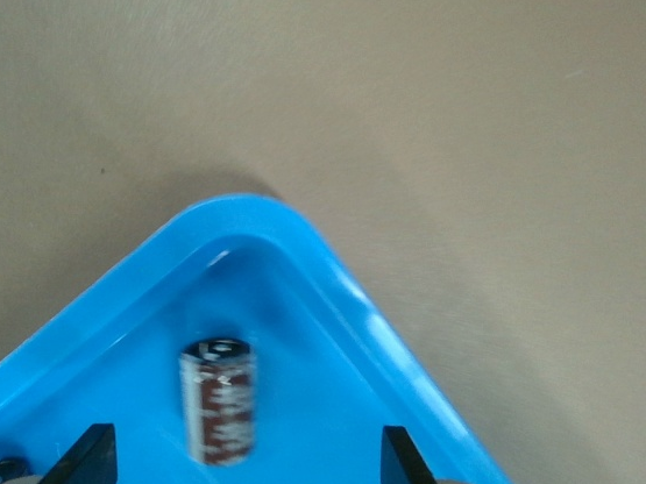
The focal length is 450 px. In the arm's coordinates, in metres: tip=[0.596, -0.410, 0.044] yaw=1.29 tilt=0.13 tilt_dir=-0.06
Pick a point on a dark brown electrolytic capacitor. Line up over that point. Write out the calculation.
Dark brown electrolytic capacitor: at (219, 400)
Spot straight below the gripper: (250, 414)
Gap right in the picture ≈ -0.012 m
Gap up in the picture ≈ 0.010 m
Picture right, in the arm's axes = (cos(yaw), sin(yaw)) = (cos(1.29), sin(1.29)) = (0.277, 0.961)
Picture up, in the arm's axes = (-sin(yaw), cos(yaw)) = (-0.961, 0.277)
Move = gap right · picture right + gap up · picture up = -0.012 · (0.277, 0.961) + 0.010 · (-0.961, 0.277) = (-0.013, -0.009) m
Goal = tip + move = (0.596, -0.410) + (-0.013, -0.009) = (0.583, -0.419) m
Distance to move = √((-0.013)² + (-0.009)²) = 0.016 m
Lined up to begin with (within 0.02 m)? 0.016 < 0.02, so yes
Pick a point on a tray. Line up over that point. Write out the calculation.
Tray: at (367, 333)
Spot straight below the gripper: (250, 414)
Gap right in the picture ≈ 0.046 m
Gap up in the picture ≈ 0.039 m
Picture right, in the arm's axes = (cos(yaw), sin(yaw)) = (cos(1.29), sin(1.29)) = (0.277, 0.961)
Picture up, in the arm's axes = (-sin(yaw), cos(yaw)) = (-0.961, 0.277)
Move = gap right · picture right + gap up · picture up = 0.046 · (0.277, 0.961) + 0.039 · (-0.961, 0.277) = (-0.025, 0.055) m
Goal = tip + move = (0.596, -0.410) + (-0.025, 0.055) = (0.571, -0.355) m
Distance to move = √((-0.025)² + 0.055²) = 0.060 m
Lined up to begin with (within 0.02 m)? 0.060 ≥ 0.02, so no
